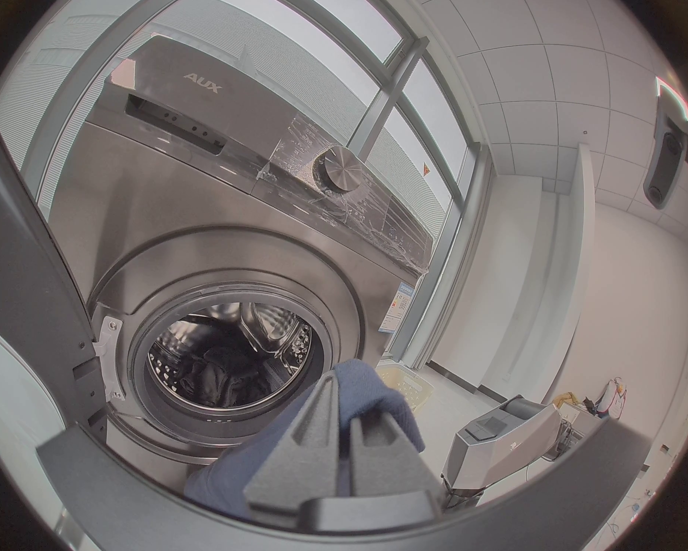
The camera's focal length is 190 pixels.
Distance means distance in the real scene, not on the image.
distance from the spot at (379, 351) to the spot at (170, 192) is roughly 44.1 cm
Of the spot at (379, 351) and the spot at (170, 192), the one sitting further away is the spot at (379, 351).
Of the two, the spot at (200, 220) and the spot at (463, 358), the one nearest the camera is the spot at (200, 220).
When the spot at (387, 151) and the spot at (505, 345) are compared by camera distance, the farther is the spot at (505, 345).
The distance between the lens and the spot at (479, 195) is 186.4 cm.
